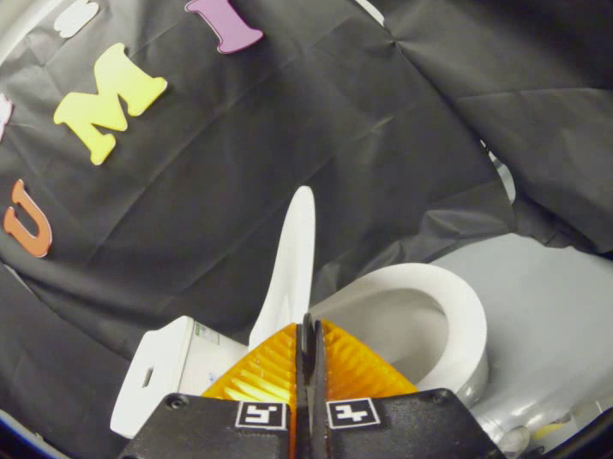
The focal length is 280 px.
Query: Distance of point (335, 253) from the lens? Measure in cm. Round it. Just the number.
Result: 115
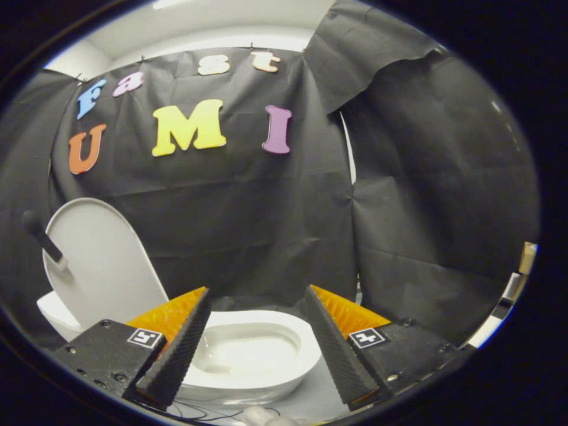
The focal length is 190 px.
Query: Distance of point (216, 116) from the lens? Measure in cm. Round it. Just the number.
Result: 85
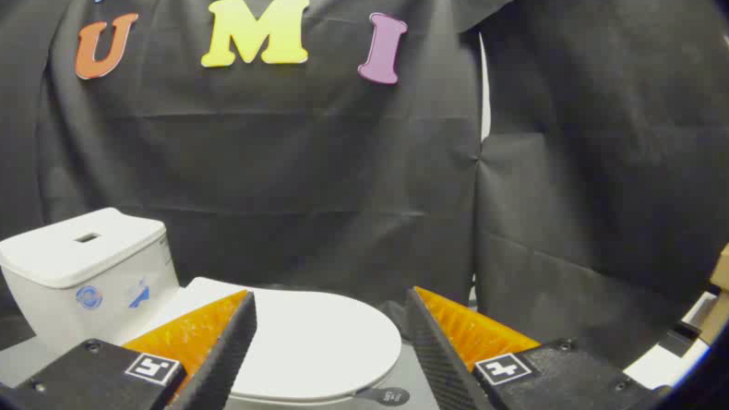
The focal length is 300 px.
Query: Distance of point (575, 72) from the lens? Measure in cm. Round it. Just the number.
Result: 51
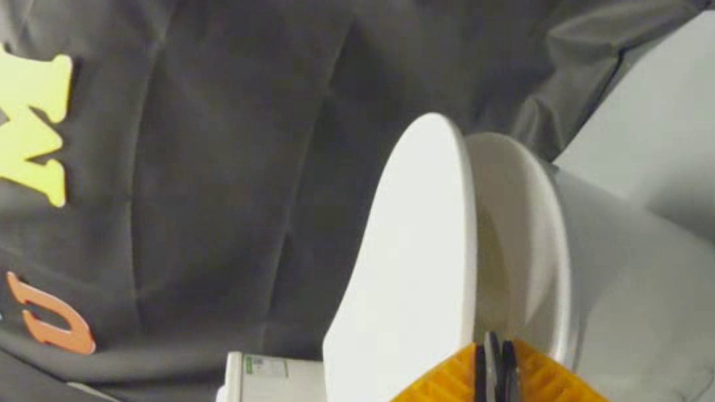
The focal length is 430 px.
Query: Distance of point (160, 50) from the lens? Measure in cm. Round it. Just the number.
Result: 82
